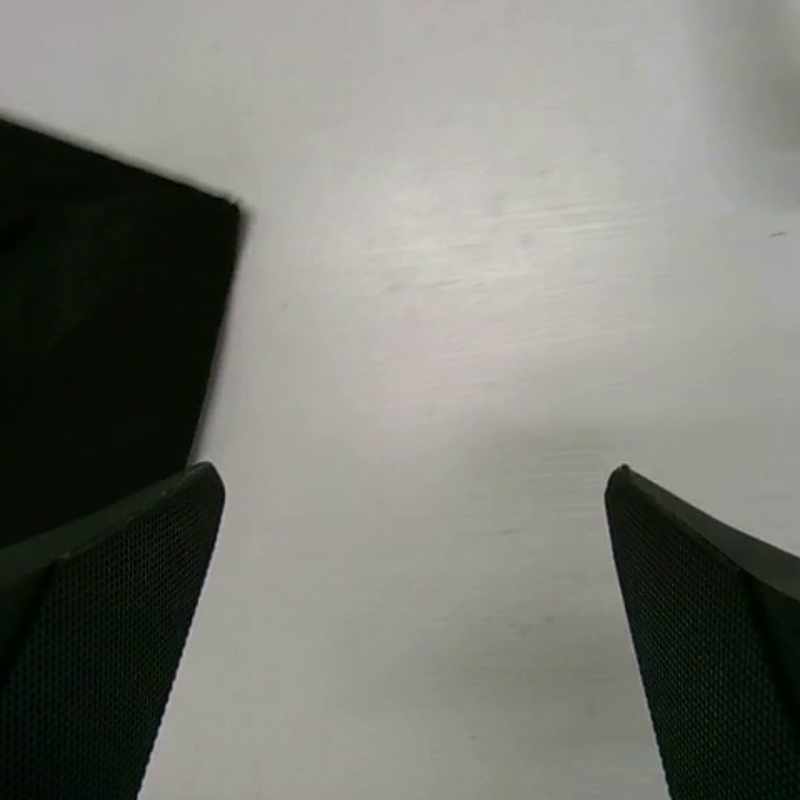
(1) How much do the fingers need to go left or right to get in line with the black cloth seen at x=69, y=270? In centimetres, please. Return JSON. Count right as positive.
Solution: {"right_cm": -21.6}
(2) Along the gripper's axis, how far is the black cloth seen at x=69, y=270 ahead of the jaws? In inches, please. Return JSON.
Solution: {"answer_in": 8.9}
